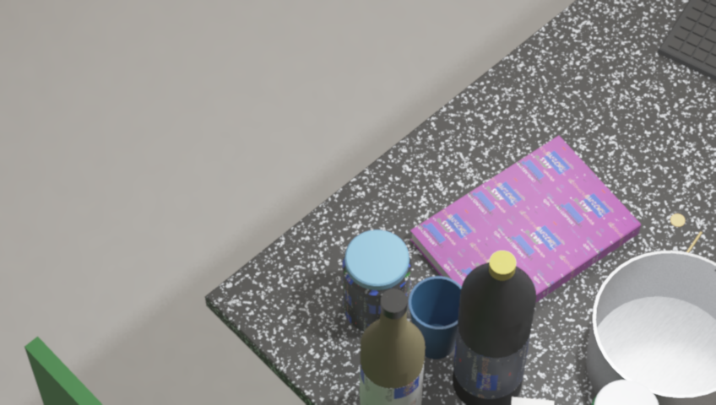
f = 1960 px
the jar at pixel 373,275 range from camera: 8 feet
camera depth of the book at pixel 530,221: 8 feet
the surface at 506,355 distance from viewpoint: 8 feet
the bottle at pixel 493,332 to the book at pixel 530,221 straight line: 1 foot
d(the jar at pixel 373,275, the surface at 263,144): 4 feet
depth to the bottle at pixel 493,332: 7 feet
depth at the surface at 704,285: 8 feet
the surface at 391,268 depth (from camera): 8 feet
